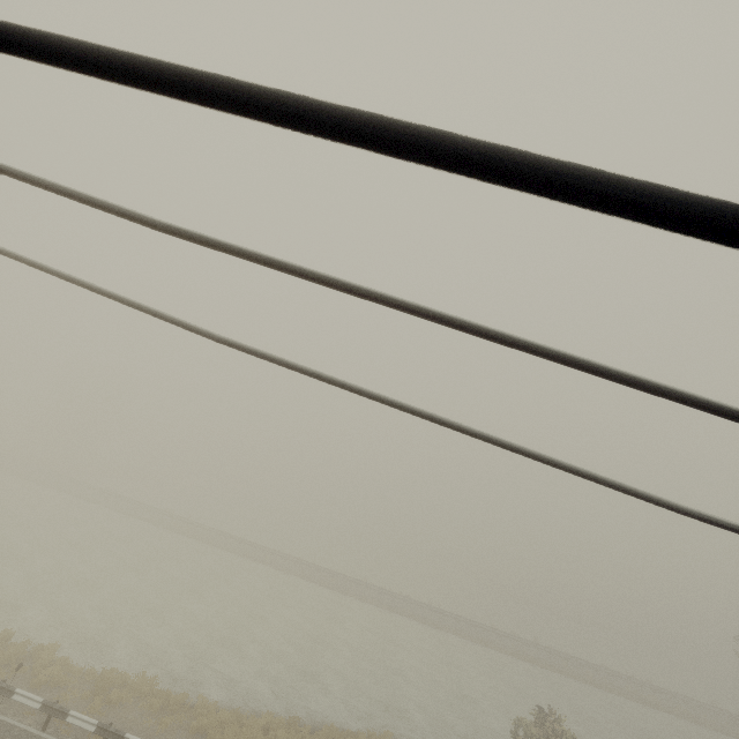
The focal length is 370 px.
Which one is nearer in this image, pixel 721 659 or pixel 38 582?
pixel 38 582

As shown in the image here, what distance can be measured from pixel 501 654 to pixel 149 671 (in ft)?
107

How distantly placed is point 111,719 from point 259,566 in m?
27.5

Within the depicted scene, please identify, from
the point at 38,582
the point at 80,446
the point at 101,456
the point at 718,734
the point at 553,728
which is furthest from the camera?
the point at 101,456

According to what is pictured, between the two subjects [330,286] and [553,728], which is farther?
[553,728]

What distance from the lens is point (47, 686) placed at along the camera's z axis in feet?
45.9

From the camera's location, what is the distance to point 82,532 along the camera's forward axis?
33.5 m

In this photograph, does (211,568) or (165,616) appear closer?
(165,616)

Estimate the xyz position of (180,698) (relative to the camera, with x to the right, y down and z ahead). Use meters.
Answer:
(-7.62, 13.26, 14.91)

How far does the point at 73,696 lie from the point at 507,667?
33401mm

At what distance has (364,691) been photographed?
71.4 feet

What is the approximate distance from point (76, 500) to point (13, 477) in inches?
328

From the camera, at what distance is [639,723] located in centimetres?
2978

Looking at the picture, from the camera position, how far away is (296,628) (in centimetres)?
2741

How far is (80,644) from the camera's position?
699 inches

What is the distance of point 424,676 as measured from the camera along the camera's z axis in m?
26.2

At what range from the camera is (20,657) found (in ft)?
49.2

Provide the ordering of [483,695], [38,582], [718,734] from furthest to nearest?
1. [718,734]
2. [483,695]
3. [38,582]
